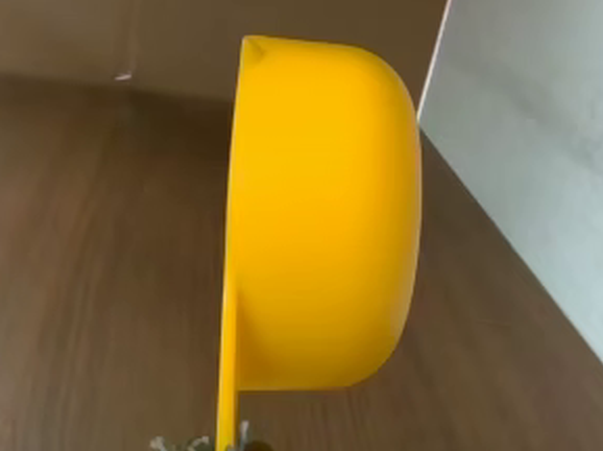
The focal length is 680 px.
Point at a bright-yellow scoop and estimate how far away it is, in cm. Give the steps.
Pixel: (324, 143)
Edges: (225, 248), (416, 259)
Apparent size = sqrt((416 - 225)**2 + (259 - 248)**2) = 191 px
Physical size ~ 3.0 cm
Depth = focal length * physical size / apparent size = 680 * 3.0 / 191 = 10.7 cm
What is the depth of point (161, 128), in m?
0.82
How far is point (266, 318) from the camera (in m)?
0.10
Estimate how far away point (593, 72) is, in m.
0.59
